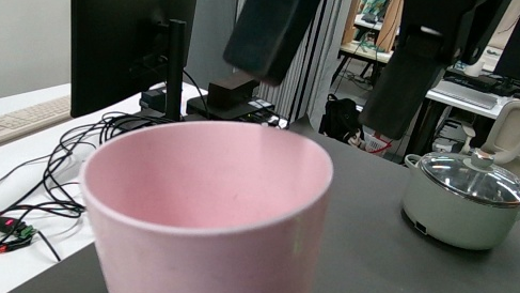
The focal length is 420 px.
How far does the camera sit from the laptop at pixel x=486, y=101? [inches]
82.4 in
